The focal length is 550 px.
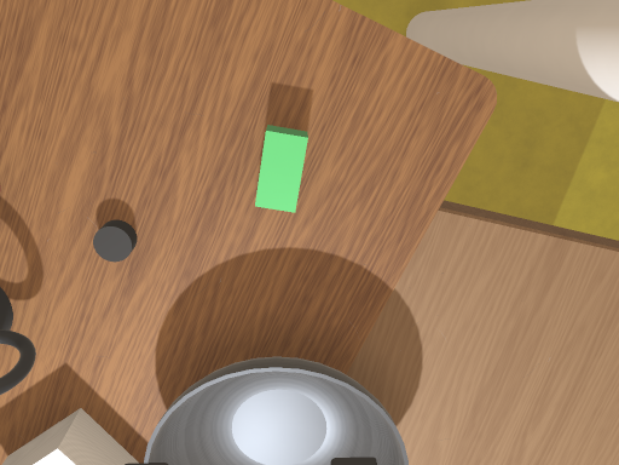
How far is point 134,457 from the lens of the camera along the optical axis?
1.511 ft

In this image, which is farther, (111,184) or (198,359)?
(198,359)

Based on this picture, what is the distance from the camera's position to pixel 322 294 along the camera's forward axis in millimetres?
411

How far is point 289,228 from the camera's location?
1.284ft

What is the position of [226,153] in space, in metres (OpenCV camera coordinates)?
(-0.056, -0.054, 0.371)

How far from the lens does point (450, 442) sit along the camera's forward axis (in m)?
0.464

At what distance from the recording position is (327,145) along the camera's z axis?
0.371 metres

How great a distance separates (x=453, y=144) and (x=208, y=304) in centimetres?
21.1

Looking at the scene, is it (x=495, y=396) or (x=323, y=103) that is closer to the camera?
(x=323, y=103)

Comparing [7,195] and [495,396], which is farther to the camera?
[495,396]

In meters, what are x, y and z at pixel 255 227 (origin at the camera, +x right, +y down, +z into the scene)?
(-0.038, -0.004, 0.391)

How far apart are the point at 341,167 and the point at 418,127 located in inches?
2.29

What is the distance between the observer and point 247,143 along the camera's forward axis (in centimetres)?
36.9

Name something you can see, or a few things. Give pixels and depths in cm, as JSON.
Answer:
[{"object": "block", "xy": [281, 168], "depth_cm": 35.4}, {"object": "bowl", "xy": [275, 418], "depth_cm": 44.5}, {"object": "cap", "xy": [115, 240], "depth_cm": 37.7}]

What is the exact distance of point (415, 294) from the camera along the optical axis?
1.358 feet

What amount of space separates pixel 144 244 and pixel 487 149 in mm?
1073

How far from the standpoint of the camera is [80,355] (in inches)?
16.73

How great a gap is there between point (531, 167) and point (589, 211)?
0.195m
